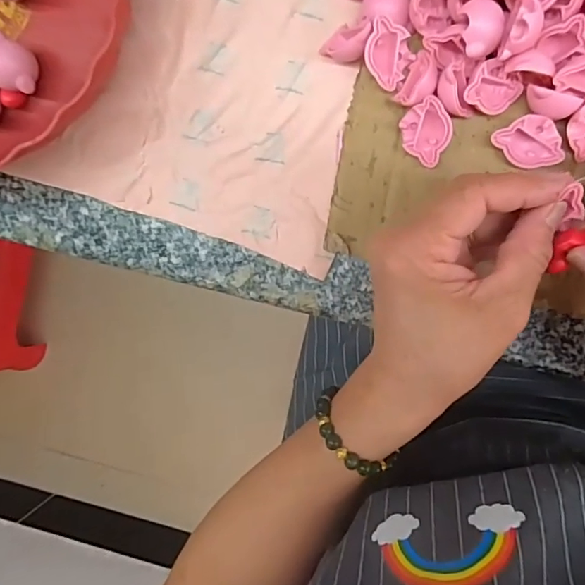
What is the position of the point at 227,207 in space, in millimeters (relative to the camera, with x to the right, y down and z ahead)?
(-40, -54, 312)

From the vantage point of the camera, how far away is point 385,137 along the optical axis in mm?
281

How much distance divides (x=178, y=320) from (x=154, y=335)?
72mm

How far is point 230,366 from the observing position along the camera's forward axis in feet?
4.621

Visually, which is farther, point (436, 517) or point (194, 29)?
point (194, 29)

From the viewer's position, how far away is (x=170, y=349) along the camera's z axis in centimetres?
134.1

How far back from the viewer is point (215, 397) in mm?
1391

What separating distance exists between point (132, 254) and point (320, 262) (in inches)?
4.89

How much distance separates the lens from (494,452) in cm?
31.7

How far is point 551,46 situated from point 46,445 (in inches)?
54.38

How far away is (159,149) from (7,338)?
1025mm

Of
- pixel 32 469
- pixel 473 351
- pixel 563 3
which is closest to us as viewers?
pixel 473 351

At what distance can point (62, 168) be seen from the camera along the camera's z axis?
0.336 m

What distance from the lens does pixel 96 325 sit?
4.164ft

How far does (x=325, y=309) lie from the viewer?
30.7 cm

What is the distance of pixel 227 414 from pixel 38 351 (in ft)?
1.606

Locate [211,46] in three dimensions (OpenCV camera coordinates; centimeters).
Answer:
(-4.9, -15.3, 30.3)

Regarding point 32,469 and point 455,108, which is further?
point 32,469

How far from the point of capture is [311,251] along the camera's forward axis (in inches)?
11.87

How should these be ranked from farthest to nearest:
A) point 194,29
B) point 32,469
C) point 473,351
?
point 32,469 → point 194,29 → point 473,351

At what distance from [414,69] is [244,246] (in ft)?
0.479

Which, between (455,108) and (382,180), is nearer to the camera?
(455,108)

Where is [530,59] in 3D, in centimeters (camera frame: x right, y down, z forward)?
(12.1, -11.9, 23.3)
